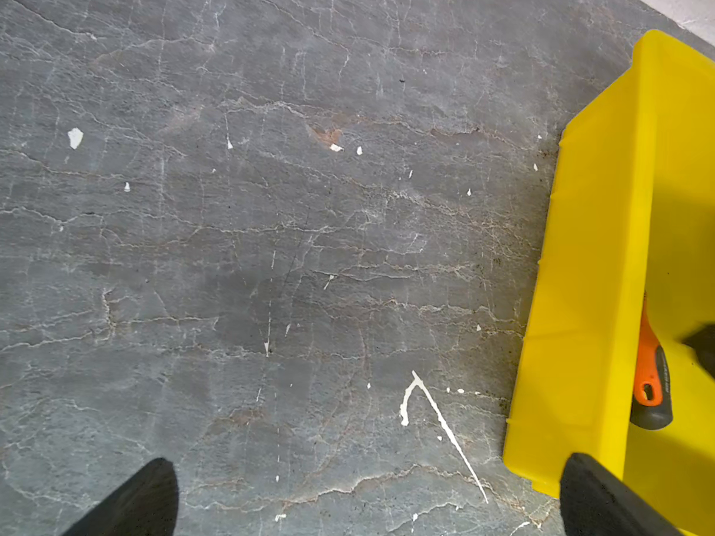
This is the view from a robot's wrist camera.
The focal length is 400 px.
Prompt: Are the gripper fingertips closer than 500 mm to the yellow bin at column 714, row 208? Reply YES or NO.
Response: YES

